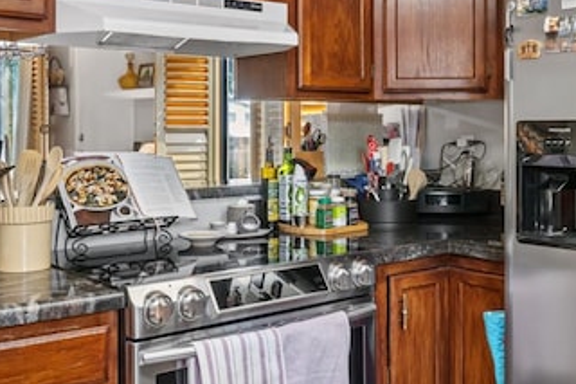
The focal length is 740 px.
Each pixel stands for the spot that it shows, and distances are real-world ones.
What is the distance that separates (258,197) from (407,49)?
0.83 m

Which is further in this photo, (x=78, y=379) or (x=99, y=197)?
(x=99, y=197)

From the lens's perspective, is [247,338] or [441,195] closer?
[247,338]

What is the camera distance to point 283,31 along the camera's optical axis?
2.56 m

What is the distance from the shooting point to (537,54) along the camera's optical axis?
2072 mm

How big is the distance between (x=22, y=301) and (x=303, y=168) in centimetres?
133

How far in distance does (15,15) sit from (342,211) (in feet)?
4.16

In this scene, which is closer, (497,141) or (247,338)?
(247,338)

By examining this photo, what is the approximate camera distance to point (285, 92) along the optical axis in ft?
8.99

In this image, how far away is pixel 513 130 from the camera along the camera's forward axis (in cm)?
216

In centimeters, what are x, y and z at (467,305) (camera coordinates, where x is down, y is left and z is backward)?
(39, -62, -254)

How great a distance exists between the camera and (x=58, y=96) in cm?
268

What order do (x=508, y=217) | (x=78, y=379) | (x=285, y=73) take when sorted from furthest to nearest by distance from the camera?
(x=285, y=73) → (x=508, y=217) → (x=78, y=379)

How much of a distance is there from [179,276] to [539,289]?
1.03 m

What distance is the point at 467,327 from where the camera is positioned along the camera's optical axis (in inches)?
100

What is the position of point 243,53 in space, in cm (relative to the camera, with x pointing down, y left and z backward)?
(-52, 16, -281)

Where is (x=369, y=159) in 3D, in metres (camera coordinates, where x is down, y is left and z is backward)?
(-0.14, -0.36, -3.19)

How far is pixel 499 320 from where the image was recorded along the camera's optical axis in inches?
91.8

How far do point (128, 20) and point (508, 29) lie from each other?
1.12 metres

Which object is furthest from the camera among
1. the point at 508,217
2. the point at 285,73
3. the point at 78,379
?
the point at 285,73

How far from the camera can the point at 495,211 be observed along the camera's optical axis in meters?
3.11

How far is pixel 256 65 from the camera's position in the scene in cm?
289

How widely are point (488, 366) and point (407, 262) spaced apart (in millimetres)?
455
